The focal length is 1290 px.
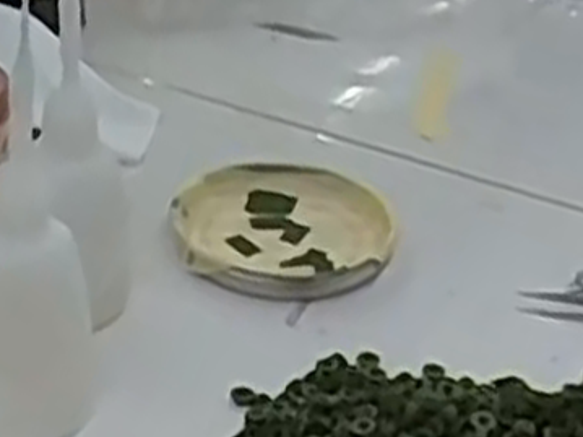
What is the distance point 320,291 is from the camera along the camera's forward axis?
0.44 m

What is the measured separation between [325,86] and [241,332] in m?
0.25

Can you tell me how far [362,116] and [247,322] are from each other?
0.24 m

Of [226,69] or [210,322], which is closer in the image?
[210,322]

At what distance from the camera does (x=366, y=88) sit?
2.136 ft

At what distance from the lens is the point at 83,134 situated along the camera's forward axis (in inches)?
15.17

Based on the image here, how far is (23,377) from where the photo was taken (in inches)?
14.22

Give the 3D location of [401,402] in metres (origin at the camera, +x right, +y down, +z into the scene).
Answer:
(0.032, 0.053, 0.372)

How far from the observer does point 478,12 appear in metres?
0.72

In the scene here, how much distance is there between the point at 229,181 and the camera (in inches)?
19.55

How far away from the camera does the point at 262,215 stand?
1.602ft

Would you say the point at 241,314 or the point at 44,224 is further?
the point at 241,314

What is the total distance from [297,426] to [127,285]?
3.41 inches

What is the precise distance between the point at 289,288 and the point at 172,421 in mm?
74

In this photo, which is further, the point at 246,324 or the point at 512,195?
the point at 512,195

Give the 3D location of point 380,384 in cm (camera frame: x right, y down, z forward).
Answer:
(2.7, 5.1, 39.3)

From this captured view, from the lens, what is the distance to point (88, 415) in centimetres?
38.0

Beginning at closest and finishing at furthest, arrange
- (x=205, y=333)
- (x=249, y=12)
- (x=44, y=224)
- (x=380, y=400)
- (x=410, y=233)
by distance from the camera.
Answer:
(x=44, y=224), (x=380, y=400), (x=205, y=333), (x=410, y=233), (x=249, y=12)

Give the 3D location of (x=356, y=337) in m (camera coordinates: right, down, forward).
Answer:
(0.022, 0.040, 0.431)

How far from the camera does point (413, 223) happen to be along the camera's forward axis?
487 millimetres

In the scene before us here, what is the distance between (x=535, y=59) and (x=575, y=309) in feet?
0.96

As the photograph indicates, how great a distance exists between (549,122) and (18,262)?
42.8 centimetres

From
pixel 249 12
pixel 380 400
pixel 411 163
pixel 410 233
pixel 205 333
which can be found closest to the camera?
pixel 380 400
